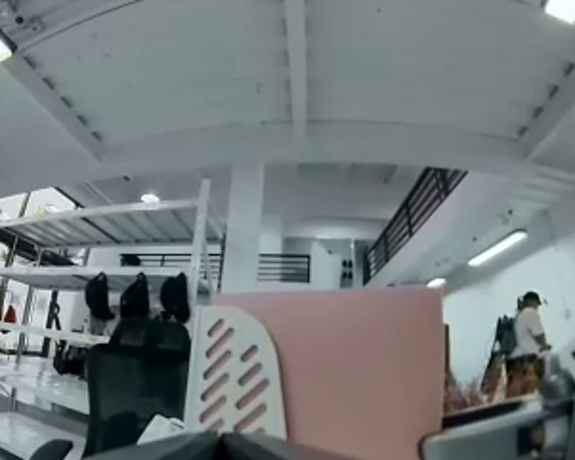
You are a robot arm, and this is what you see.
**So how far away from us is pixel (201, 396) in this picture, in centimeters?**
26.9

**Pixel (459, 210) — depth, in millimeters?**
3539

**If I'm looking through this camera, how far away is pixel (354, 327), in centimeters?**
25.6

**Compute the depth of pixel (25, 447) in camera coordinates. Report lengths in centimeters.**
106.0

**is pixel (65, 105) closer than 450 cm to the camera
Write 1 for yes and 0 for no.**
1

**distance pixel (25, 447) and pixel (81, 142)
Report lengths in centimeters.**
255.9

